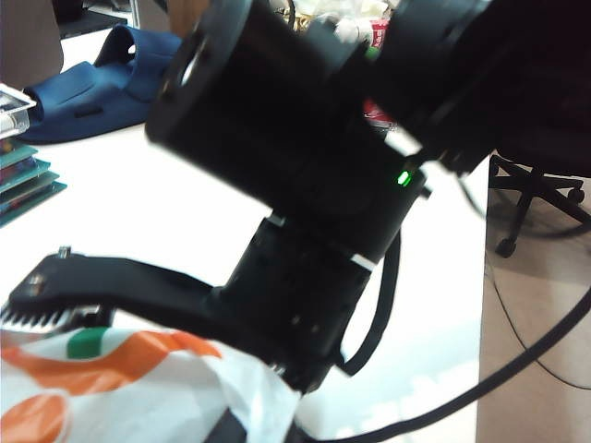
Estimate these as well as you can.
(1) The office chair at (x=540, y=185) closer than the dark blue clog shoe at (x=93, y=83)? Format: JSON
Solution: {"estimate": false}
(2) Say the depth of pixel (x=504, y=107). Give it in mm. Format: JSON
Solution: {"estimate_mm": 146}
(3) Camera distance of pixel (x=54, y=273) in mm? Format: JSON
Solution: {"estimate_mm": 158}
